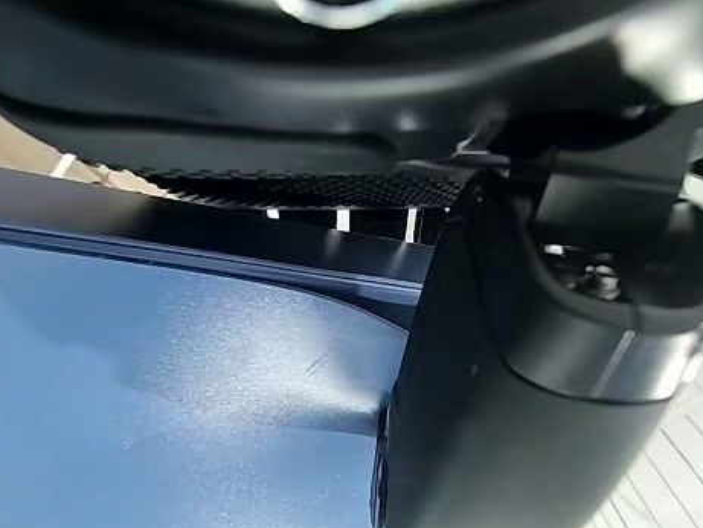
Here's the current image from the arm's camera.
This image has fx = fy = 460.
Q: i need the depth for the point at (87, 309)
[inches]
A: 4.2 in
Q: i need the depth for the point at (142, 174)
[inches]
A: 2.9 in
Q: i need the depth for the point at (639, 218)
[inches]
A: 2.3 in
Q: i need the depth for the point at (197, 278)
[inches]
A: 4.1 in
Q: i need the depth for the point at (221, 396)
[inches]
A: 4.5 in
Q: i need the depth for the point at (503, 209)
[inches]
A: 2.4 in
